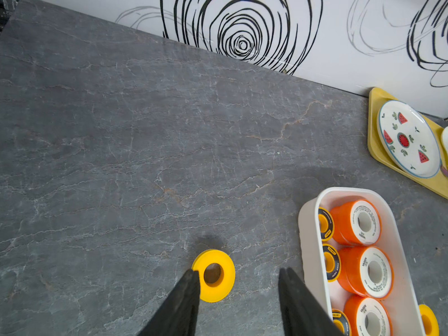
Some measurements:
(1) To move the view from the yellow spool at 213,292 over to the orange spool at 357,218, should the frame pan right or left?
Solution: Right.
(2) After rotating this photo by 360 degrees, is the yellow spool at 213,292 to the right or left of the orange spool at 357,218?
Solution: Left.
(3) If a horizontal line sweeps up the photo from its bottom edge, which would it touch first, the orange spool at 357,218 or the yellow spool at 213,292?
Solution: The yellow spool.
(4) If you scatter-plot the objects' pixel coordinates on matplotlib's default y-up axes without inverting them, which of the yellow spool at 213,292 or the orange spool at 357,218 is plotted lower?
Solution: The orange spool.
